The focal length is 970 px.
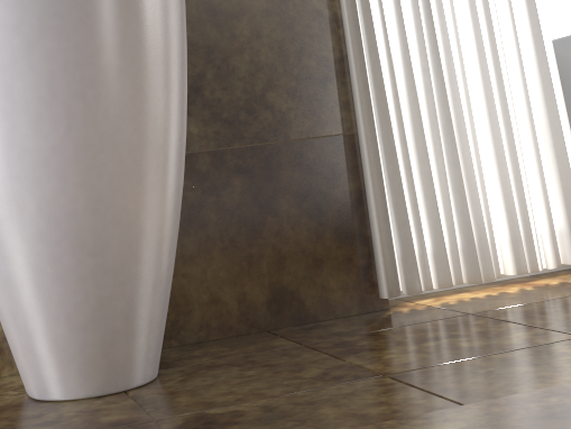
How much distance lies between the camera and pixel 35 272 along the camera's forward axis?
149 cm

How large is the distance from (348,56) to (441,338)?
0.61m

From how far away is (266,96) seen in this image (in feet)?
6.50

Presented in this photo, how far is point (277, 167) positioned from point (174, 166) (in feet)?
1.46

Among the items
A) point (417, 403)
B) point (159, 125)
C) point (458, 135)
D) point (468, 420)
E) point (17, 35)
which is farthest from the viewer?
point (458, 135)

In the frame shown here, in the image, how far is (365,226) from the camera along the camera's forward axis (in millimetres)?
2055

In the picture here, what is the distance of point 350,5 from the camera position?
199cm

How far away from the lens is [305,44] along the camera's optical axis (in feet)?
6.60

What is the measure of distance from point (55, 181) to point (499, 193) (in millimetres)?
1022

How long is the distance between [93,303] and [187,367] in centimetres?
26

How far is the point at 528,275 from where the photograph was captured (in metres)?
2.32

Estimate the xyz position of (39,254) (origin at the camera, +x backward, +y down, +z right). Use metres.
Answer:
(-1.48, 0.06, -0.37)

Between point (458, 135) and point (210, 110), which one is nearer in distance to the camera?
point (210, 110)

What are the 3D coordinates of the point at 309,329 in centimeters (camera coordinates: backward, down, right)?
(-194, 21, 4)

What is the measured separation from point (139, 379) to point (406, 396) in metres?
0.45

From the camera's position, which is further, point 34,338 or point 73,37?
point 34,338

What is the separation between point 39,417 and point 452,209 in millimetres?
980

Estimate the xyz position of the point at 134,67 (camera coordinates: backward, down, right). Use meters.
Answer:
(-1.48, -0.22, -0.23)

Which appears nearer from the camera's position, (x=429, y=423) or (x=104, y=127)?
(x=429, y=423)

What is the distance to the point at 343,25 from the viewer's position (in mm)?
2010

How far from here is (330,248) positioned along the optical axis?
6.65 feet

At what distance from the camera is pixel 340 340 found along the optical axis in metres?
1.79

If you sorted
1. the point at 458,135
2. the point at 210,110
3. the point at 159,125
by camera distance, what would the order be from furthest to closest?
the point at 458,135, the point at 210,110, the point at 159,125
